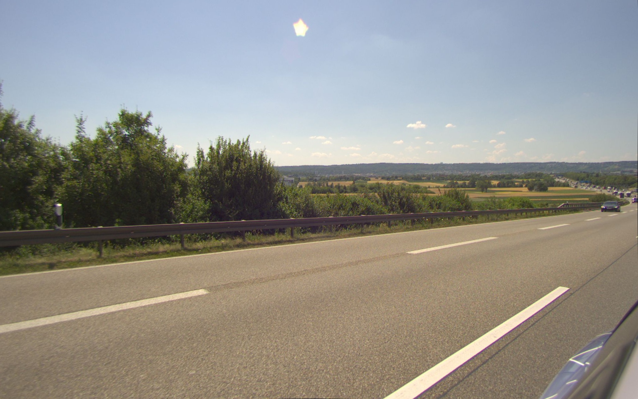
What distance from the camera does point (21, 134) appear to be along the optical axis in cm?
1049

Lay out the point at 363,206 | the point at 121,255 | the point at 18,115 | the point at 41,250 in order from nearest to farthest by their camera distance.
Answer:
the point at 121,255, the point at 41,250, the point at 18,115, the point at 363,206

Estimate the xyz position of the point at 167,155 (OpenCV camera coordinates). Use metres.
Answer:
(-6.02, -1.59, 13.47)

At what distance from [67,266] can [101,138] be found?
7327 millimetres

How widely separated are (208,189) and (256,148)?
2980 millimetres

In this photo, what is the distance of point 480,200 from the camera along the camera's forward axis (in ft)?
112

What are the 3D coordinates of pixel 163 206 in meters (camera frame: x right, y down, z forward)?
(-5.88, 0.41, 12.85)

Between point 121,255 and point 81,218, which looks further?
point 81,218

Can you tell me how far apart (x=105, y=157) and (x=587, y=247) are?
16.2 metres

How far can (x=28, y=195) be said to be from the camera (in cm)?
1061

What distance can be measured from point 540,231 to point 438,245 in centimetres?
774

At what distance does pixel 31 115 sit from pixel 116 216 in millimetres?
4032

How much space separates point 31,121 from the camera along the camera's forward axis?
427 inches

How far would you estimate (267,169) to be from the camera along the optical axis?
15.8 metres

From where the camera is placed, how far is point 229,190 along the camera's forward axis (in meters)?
14.6

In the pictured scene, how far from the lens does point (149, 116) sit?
541 inches

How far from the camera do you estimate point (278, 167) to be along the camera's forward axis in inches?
628

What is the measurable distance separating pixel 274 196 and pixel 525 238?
10734 mm

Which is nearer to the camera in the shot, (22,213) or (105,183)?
(22,213)

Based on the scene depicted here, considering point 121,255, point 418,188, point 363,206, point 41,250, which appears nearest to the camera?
point 121,255

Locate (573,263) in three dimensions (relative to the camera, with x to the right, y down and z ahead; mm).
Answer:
(5867, 1480, 7497)

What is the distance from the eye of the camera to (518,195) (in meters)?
41.1
